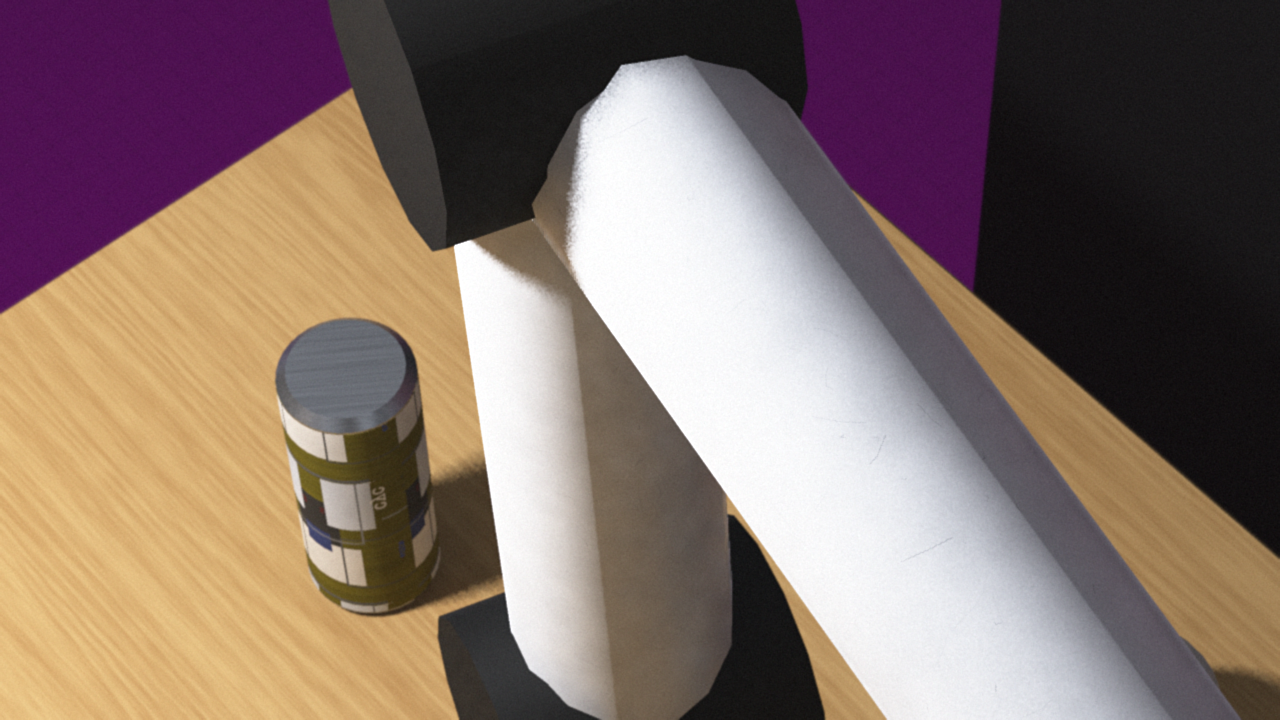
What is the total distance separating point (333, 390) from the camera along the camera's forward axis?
4.189 feet

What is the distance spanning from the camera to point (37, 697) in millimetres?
1358

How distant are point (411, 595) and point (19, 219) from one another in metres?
1.15

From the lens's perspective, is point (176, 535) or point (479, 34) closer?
point (479, 34)

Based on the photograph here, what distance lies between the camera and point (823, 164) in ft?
2.95

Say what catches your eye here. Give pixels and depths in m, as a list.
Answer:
- can (359, 463): 1.287 m

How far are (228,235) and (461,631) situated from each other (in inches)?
16.17

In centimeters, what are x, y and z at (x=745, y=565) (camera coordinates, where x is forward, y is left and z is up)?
(113.0, -3.4, -6.7)

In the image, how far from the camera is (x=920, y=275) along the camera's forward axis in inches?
57.88

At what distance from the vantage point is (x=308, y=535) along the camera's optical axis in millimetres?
1347

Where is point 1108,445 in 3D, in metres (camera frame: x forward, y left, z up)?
(1.417, -0.192, -0.035)

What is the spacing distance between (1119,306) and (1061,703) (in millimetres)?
1190

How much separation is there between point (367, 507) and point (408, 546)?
0.04 metres

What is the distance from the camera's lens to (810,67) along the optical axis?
251.4cm

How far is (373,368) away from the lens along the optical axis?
128.2 centimetres

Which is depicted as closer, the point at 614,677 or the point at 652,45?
the point at 652,45

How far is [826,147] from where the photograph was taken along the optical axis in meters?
2.47

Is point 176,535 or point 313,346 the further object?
point 176,535
